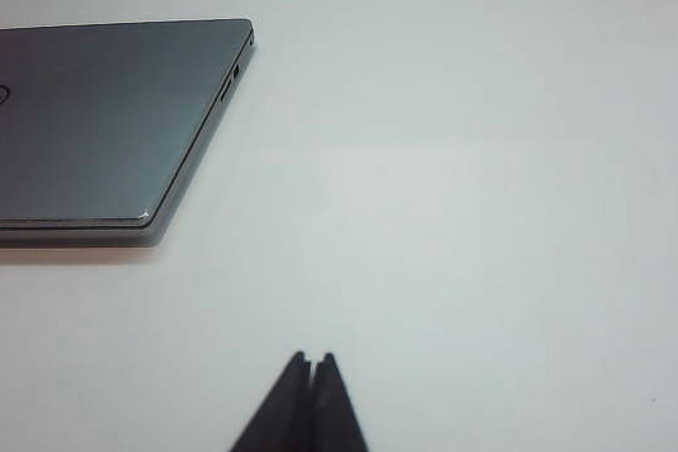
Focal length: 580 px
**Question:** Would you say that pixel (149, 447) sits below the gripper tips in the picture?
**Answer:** Yes

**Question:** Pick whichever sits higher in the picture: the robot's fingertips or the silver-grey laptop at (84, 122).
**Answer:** The silver-grey laptop at (84, 122)

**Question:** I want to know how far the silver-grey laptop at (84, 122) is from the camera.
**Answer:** ~14 inches

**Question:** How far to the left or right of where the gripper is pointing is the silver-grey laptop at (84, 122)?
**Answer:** Left 7 inches

